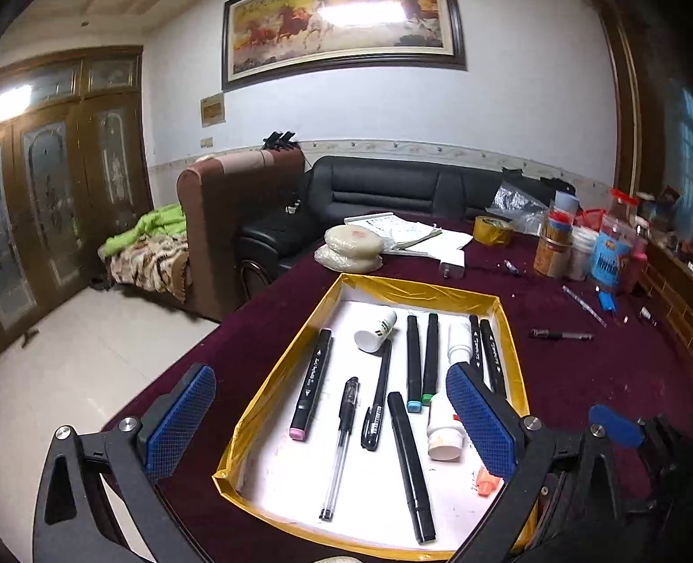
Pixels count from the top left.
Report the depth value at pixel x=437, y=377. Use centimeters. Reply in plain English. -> Pixel x=437, y=377 is at a depth of 26.1 cm.
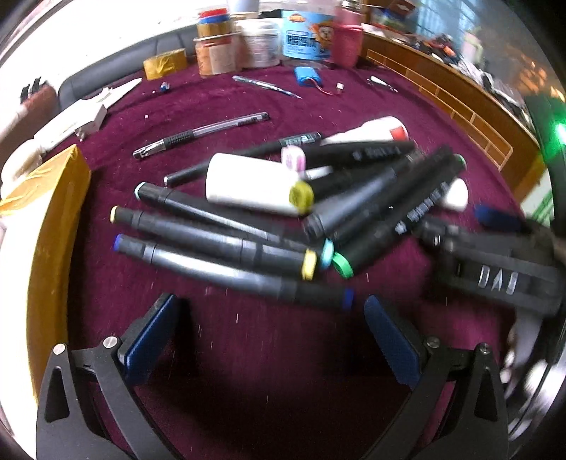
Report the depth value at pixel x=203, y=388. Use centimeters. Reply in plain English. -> Pixel x=203, y=388 is at a depth of 8.5 cm.
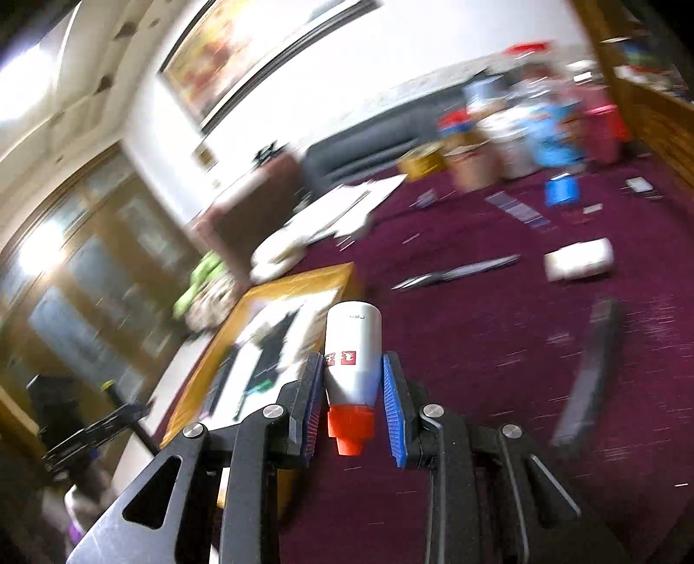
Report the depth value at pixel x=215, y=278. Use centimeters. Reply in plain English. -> Pixel x=215, y=278 is at a depth of 203.4 cm.
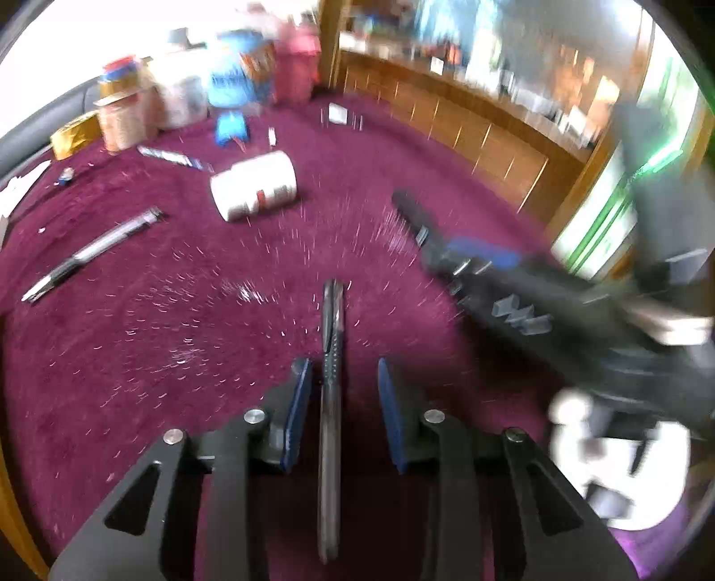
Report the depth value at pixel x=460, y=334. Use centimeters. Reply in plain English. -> Pixel x=460, y=334 is at a depth of 16.5 cm.
